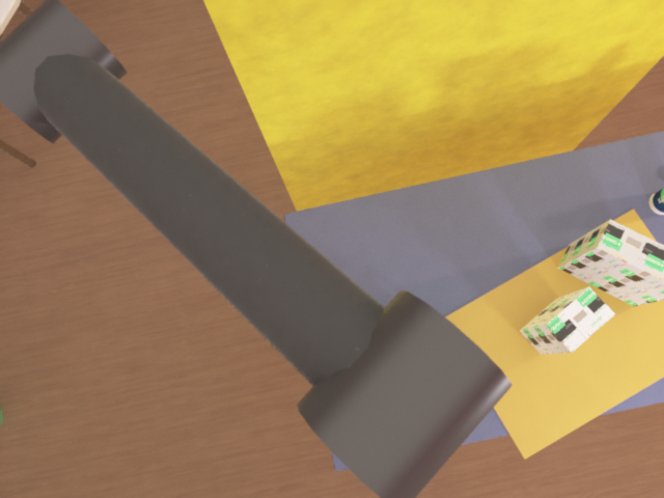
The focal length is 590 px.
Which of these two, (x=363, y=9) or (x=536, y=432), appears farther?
(x=536, y=432)

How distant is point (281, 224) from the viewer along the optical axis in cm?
49.2

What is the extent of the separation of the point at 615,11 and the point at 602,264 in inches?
18.52

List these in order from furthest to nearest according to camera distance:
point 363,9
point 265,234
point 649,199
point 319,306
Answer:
point 649,199, point 363,9, point 265,234, point 319,306

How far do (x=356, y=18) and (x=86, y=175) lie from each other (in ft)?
4.738

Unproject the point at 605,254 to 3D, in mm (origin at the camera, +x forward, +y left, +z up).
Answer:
(1000, -466, -10)

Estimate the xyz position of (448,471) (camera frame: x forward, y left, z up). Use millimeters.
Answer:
(1799, -358, -683)

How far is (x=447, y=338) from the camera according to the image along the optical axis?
392 millimetres

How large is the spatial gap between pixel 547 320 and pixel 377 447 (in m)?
0.737

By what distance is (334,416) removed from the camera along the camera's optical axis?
0.394 meters

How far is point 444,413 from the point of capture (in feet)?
1.275

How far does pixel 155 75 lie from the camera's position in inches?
83.45

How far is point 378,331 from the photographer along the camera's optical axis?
420 mm

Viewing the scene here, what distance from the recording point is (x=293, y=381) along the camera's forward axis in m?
1.878

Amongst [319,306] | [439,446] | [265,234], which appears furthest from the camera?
[265,234]

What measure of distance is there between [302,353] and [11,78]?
0.427 meters

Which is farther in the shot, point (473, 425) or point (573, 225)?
point (573, 225)

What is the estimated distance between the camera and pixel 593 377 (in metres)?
1.149

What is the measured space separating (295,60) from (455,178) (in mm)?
437

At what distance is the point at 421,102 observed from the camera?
1.296 m

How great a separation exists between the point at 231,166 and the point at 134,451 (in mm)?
987

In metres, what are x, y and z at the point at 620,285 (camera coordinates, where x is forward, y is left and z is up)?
(1.100, -0.542, -0.069)
